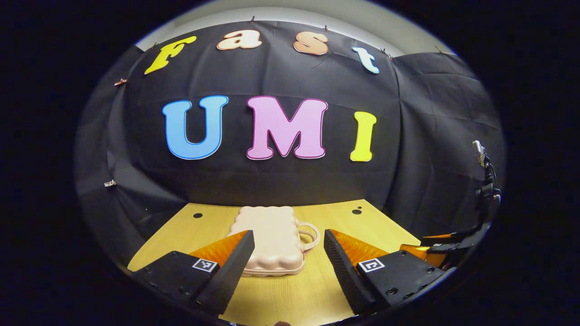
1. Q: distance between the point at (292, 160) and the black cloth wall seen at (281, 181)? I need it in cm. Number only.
13.1
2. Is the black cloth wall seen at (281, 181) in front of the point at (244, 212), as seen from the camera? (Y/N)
N.
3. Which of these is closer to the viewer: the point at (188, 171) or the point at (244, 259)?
point at (244, 259)
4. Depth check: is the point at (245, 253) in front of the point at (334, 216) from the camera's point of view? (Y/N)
Y.
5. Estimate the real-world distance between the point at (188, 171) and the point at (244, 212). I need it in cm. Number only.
36.2
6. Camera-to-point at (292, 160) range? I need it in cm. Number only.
64.8
